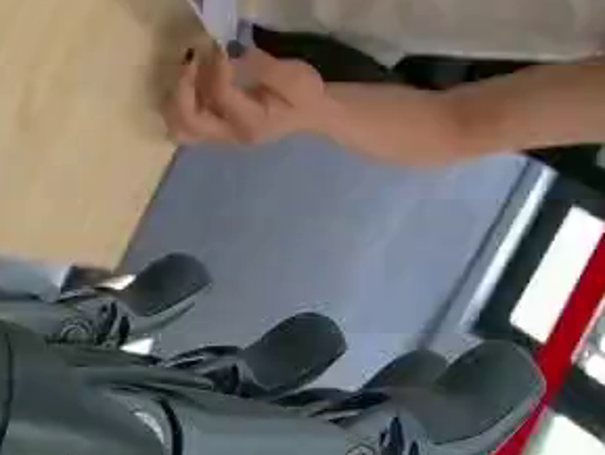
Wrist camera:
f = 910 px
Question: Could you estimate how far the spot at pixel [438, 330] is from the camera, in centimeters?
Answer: 367.0

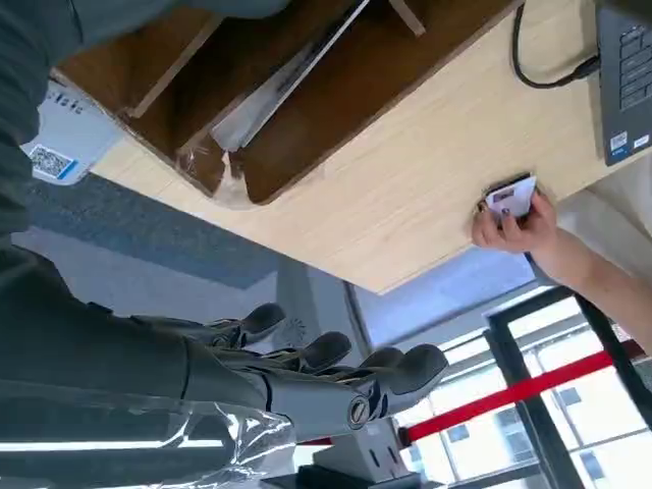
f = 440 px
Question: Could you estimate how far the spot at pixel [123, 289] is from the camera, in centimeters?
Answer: 194.2

